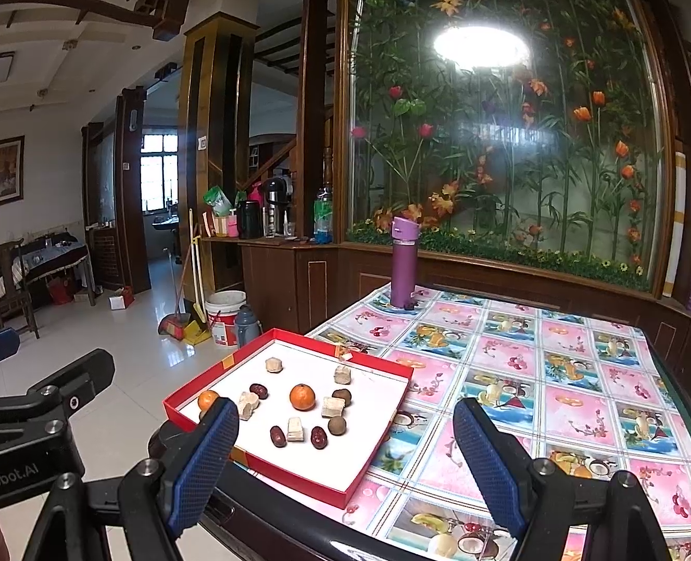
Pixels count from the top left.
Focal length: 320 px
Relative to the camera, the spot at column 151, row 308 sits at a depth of 8.9 ft.
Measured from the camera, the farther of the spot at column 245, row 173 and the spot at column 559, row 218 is the spot at column 245, row 173.
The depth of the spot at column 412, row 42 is 4.5 ft.
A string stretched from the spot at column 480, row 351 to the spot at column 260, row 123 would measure 19.3 ft.
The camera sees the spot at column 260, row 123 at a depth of 17.3 ft.
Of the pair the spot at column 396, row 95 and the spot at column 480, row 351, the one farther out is the spot at column 396, row 95.
